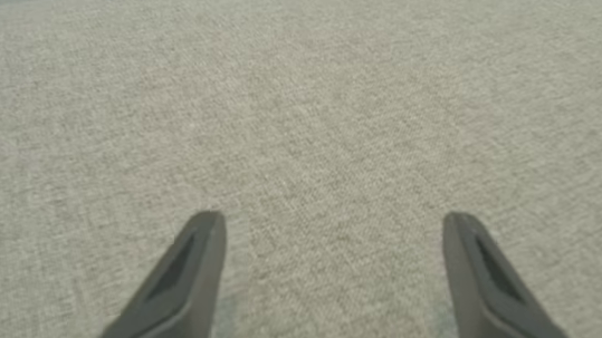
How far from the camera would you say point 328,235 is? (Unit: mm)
I'd estimate 130 mm.

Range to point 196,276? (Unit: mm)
Estimated at 87 mm.

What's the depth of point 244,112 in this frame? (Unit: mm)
Around 173 mm.

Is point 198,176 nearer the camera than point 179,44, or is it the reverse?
It's point 198,176.

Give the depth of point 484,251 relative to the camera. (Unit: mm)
Close to 92 mm.

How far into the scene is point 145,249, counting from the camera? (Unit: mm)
Point 145,249 sits about 126 mm away.

